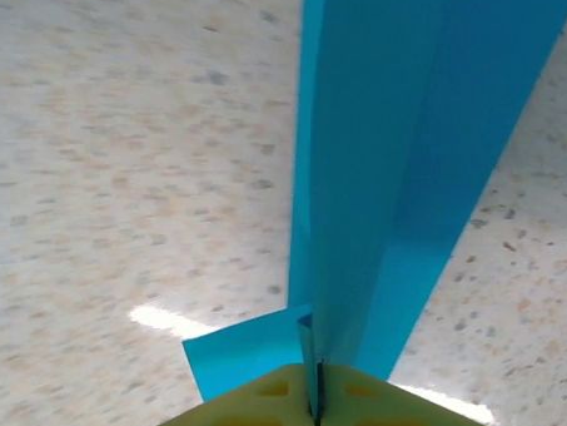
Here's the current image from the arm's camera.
the point at (492,48) distance from viewpoint	142 mm
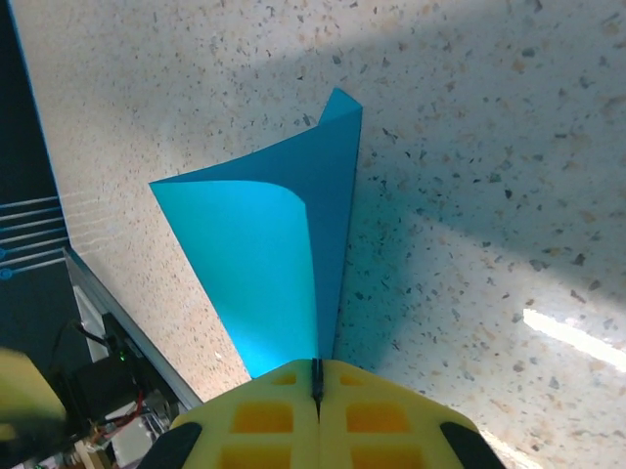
the point at (558,46) distance from viewpoint	88 mm
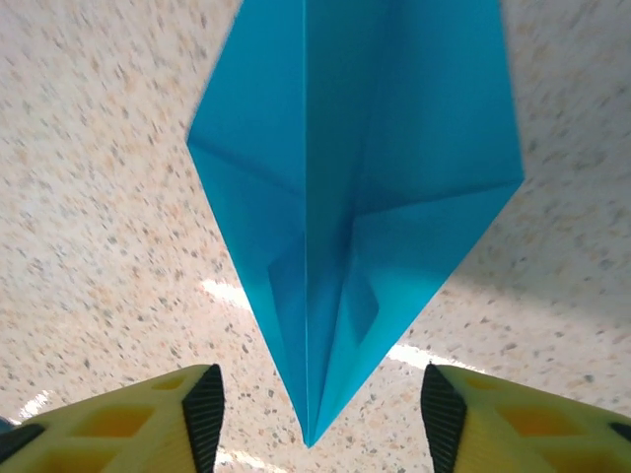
the point at (433,185) distance from viewpoint	132 mm
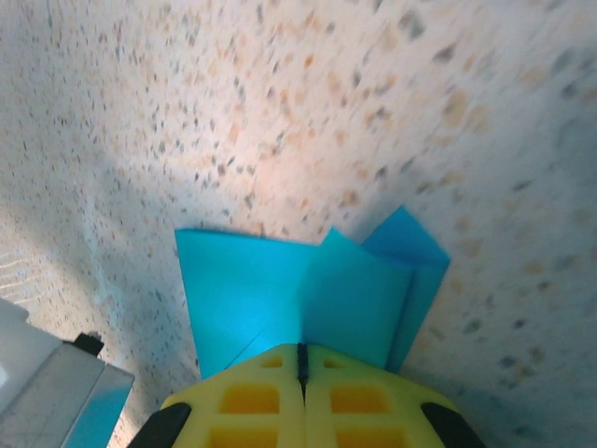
the point at (149,202) distance from viewpoint	128 mm
